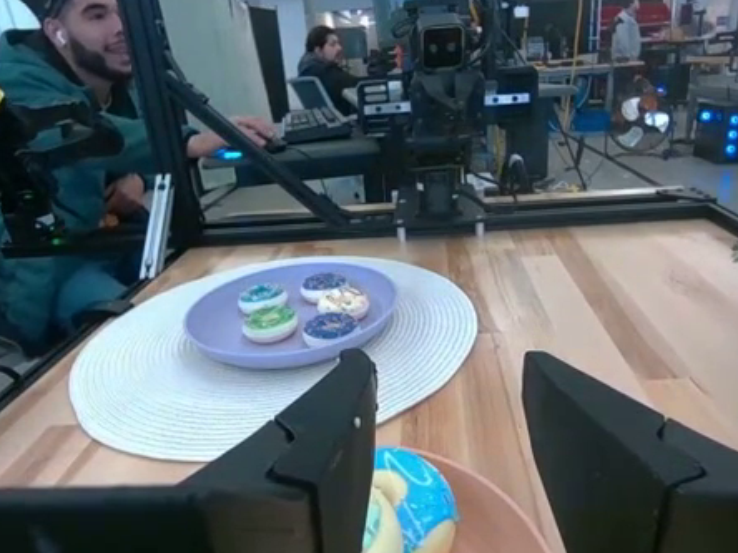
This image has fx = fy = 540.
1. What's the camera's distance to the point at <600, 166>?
It's about 3405 mm away.
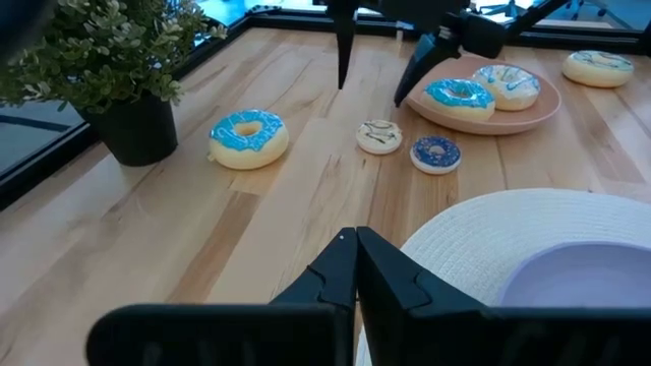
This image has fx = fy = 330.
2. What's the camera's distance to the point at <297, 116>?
It's about 410 mm away.
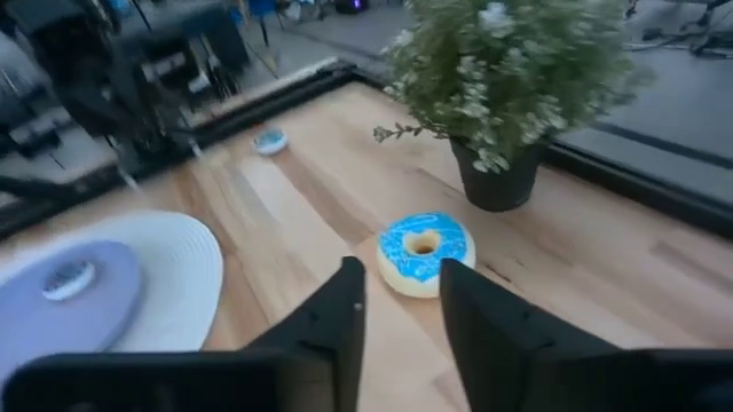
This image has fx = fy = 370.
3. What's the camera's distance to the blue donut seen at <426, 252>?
It's about 314 mm away.
